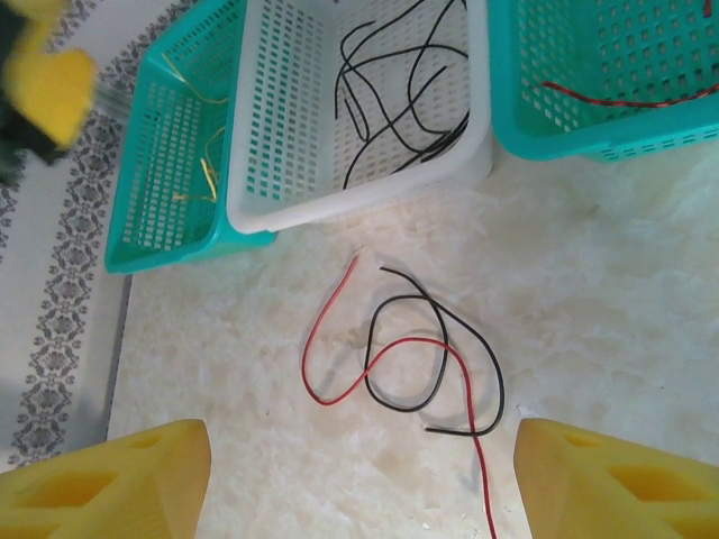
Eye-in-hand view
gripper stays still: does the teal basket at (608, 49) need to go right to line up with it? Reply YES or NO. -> NO
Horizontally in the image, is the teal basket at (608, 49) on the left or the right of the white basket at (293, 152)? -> right
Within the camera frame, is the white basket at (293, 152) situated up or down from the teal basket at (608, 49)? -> down
